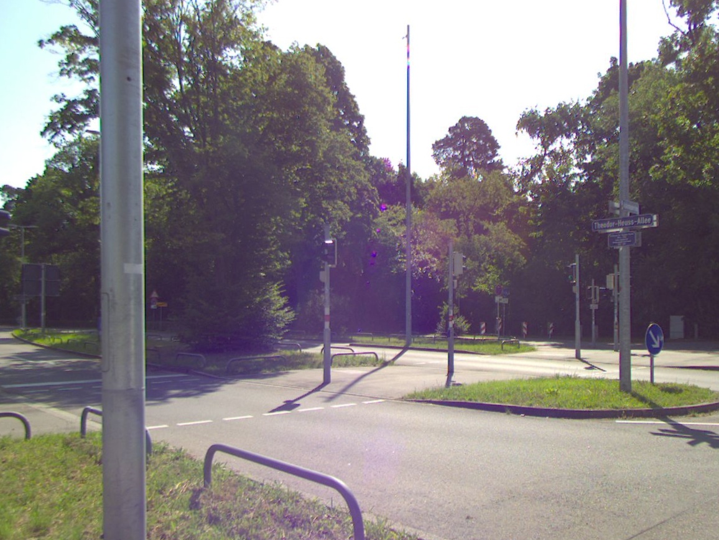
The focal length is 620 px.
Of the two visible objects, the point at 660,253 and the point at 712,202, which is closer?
the point at 712,202

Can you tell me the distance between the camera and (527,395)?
10.3m

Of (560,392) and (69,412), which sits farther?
(560,392)

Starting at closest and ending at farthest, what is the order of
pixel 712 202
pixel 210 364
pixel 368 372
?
pixel 368 372
pixel 210 364
pixel 712 202

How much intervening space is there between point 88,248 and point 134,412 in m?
72.3

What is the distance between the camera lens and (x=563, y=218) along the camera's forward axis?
4296 cm

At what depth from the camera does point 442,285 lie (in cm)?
5377

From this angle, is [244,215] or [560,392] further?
[244,215]

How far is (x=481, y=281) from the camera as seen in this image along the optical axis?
4990 cm

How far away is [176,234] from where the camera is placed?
21833 mm

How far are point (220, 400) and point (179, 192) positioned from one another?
13936 mm

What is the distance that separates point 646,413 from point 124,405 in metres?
8.36

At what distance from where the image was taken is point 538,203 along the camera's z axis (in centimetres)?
4910

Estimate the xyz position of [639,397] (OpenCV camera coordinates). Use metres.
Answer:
(4.47, 1.97, 9.78)

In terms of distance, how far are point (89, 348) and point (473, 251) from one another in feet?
79.1

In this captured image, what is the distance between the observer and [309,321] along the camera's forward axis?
43600mm

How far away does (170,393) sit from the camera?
476 inches

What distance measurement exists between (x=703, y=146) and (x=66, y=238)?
68.0m

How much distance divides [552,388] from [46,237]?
77077 millimetres

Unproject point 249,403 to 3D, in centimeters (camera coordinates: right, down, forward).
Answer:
(-192, 223, 1065)

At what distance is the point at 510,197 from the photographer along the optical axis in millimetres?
51609

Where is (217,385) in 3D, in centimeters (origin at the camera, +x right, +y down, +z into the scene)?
(-315, 245, 1355)

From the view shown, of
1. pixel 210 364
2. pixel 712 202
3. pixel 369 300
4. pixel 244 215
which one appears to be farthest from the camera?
pixel 369 300
